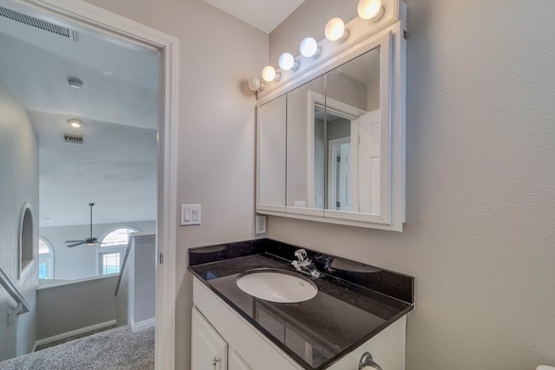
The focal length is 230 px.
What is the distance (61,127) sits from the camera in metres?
3.01

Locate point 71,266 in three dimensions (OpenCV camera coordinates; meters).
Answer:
(-5.97, 2.36, 6.31)

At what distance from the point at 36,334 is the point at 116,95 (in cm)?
363

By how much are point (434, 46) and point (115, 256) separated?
30.6 ft

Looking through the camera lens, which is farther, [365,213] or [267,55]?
[267,55]

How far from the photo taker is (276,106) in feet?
4.67

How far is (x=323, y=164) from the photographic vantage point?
3.83 feet

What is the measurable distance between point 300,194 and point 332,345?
77 centimetres

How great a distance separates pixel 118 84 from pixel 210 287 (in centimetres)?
212

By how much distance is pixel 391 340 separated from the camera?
834 mm

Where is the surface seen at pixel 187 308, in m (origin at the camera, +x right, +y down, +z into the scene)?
(-0.50, 0.69, 1.24)

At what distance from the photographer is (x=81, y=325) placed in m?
3.42

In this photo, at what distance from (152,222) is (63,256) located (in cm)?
239

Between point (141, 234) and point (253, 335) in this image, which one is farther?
point (141, 234)

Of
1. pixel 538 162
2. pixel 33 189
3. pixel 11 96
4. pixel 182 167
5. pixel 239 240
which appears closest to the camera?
pixel 538 162

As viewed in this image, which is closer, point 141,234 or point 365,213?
point 365,213

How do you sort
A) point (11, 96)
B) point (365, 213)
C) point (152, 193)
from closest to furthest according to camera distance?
point (365, 213)
point (11, 96)
point (152, 193)

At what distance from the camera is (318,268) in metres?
1.20

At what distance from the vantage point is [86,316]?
346 centimetres

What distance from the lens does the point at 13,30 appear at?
4.62 feet

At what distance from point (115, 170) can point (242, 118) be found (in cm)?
395

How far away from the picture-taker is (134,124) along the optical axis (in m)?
3.08

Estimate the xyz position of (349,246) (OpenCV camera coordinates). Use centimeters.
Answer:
(34, 29, 110)
